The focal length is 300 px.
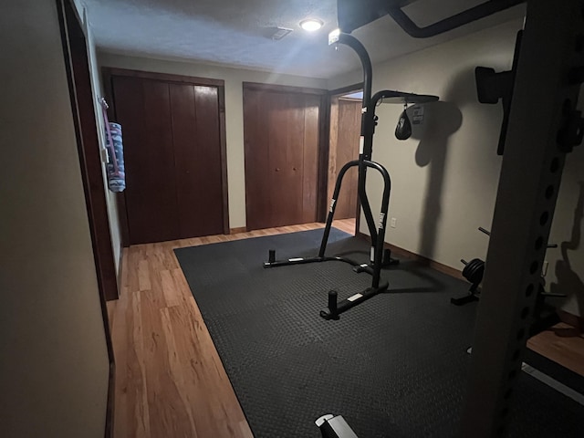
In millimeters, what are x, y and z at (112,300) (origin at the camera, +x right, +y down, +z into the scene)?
(-1415, 645, 2383)

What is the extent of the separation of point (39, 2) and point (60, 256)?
0.80 m

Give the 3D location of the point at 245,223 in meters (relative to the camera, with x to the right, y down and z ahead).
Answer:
(-0.68, 0.06, 4.35)

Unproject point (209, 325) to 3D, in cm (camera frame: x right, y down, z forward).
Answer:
(-57, 73, 208)

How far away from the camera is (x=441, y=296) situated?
8.26 ft

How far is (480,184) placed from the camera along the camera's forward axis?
8.62 ft

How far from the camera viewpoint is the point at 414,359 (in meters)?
1.76

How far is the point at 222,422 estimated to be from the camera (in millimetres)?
1363

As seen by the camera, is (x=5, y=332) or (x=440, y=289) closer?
(x=5, y=332)

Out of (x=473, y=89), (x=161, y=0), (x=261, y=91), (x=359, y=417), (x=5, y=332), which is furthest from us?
(x=261, y=91)

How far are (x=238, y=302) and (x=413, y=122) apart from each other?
2.49 meters

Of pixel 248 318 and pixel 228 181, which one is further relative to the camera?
pixel 228 181

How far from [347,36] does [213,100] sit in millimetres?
2041

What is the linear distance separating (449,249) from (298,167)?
2.40m

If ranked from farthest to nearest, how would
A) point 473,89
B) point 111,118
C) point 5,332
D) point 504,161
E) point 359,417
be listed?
1. point 111,118
2. point 473,89
3. point 359,417
4. point 504,161
5. point 5,332

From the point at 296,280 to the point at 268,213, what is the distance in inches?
73.8

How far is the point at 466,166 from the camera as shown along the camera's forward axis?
8.93 ft

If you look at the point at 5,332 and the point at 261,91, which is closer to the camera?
the point at 5,332

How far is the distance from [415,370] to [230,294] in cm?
148

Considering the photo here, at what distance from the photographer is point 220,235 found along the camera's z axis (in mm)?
4172

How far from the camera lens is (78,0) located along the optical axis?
190cm

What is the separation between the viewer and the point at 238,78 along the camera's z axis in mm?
3877

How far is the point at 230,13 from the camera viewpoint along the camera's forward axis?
2.20 metres
